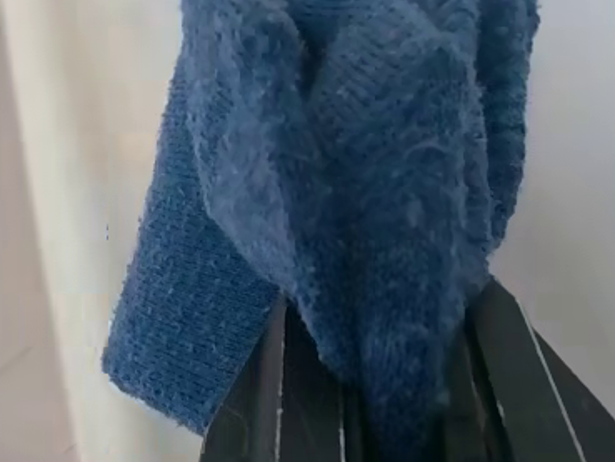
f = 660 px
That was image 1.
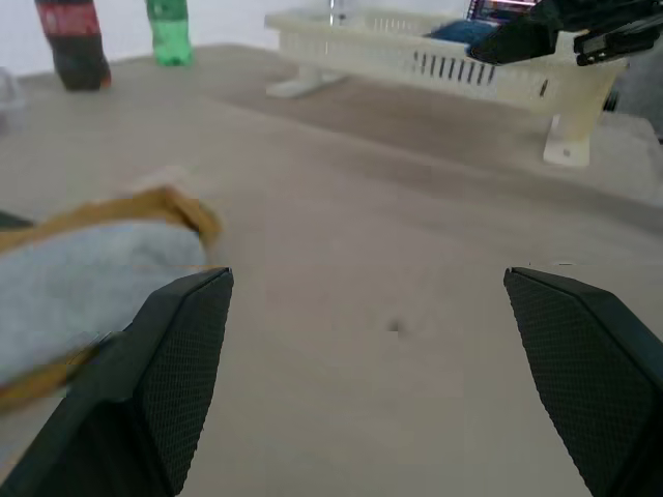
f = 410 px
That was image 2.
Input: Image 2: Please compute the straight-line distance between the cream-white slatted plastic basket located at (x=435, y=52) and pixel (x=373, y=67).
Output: 6.9 centimetres
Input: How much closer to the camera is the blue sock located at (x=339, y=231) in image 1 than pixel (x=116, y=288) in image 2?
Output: 12.2 centimetres
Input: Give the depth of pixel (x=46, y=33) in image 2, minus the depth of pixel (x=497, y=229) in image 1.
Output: 37.5 centimetres
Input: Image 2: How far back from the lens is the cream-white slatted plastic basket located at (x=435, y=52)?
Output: 37.6 centimetres
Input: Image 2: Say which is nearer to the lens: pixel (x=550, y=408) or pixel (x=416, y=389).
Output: pixel (x=550, y=408)
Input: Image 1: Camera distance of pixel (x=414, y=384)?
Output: 6.2 centimetres
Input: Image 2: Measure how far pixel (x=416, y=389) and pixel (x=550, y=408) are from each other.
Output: 10.0 centimetres
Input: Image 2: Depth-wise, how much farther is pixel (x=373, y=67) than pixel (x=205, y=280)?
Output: 33.1 centimetres
